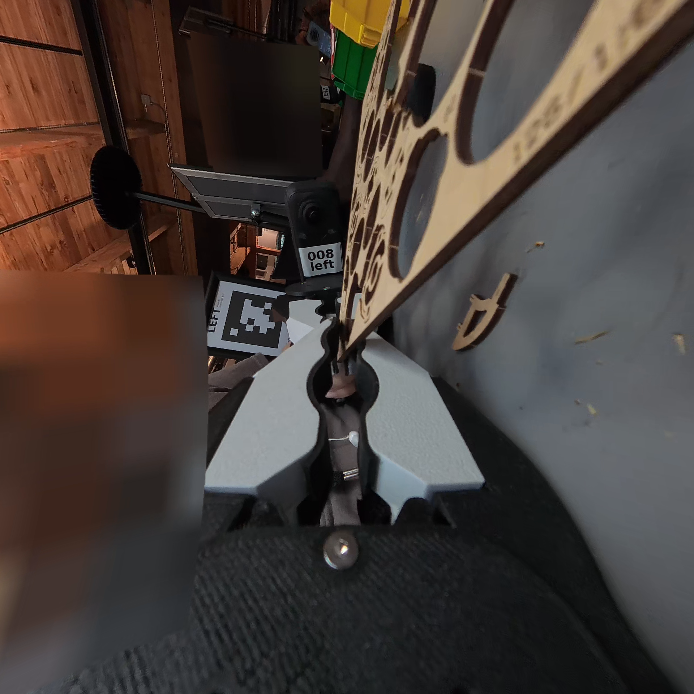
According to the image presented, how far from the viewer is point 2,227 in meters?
2.487

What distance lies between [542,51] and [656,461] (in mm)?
125

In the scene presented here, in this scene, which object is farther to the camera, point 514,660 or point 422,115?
point 422,115

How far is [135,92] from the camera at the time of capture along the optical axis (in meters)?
3.852

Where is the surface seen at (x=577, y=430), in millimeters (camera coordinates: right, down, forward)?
(50, 18, 63)

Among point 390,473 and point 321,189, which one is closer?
point 390,473

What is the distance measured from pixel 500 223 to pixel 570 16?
0.188 feet

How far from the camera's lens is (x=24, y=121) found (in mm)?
2530

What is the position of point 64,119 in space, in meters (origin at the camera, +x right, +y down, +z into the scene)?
(-2.815, -2.274, 2.906)

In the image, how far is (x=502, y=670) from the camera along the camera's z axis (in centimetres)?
3.8

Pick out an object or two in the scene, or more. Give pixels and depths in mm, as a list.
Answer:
- side among wood crumbs (589, 338): 64 mm

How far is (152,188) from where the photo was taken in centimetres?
460.1

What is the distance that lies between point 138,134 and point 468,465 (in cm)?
507.0

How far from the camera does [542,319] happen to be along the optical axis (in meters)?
0.078

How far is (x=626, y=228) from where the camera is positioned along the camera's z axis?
6.0 cm

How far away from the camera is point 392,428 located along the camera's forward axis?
0.077 metres

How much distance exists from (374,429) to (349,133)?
966 millimetres

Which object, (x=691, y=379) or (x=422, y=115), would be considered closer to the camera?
(x=691, y=379)
